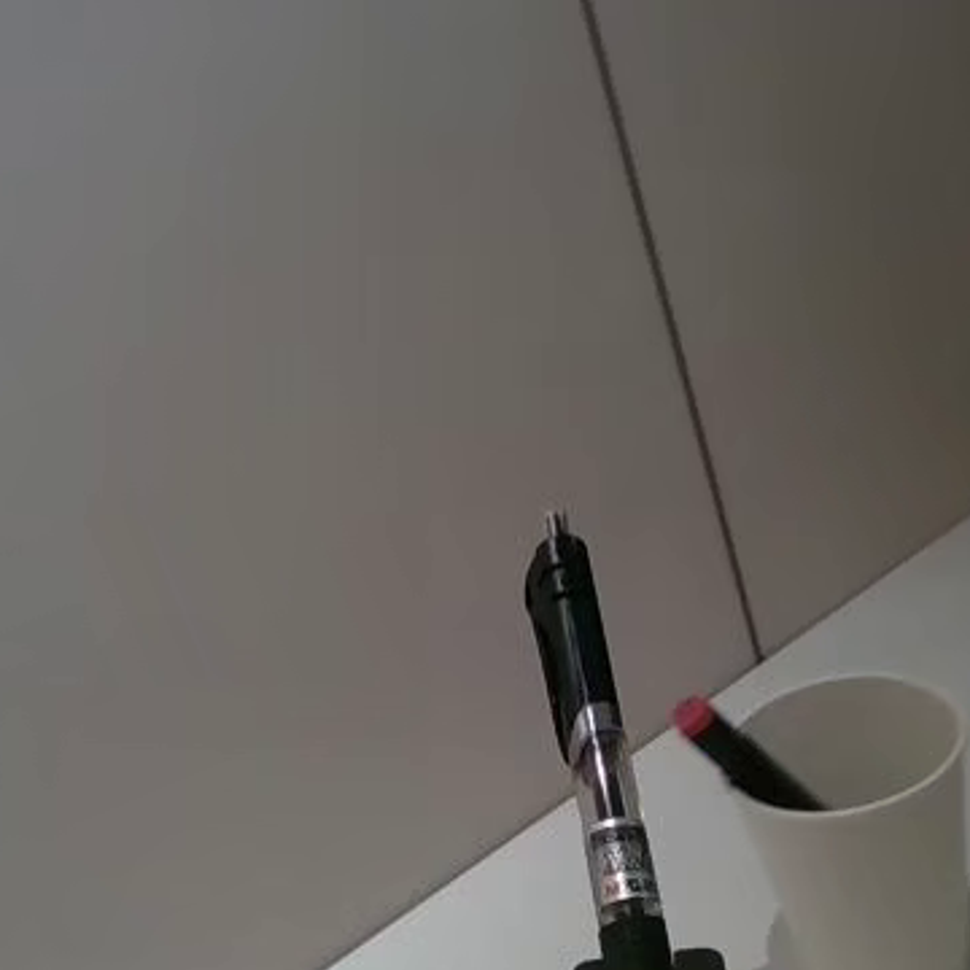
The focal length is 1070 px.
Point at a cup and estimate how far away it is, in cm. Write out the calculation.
Position in the image: (866, 871)
Edges: (760, 852), (962, 846)
Apparent size = sqrt((962 - 760)^2 + (852 - 846)^2) = 202 px
Physical size: about 6.9 cm
Depth = focal length * physical size / apparent size = 1070 * 6.9 / 202 = 36.5 cm
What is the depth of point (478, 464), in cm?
50.5
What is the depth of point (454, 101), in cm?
45.8
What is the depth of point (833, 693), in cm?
40.3
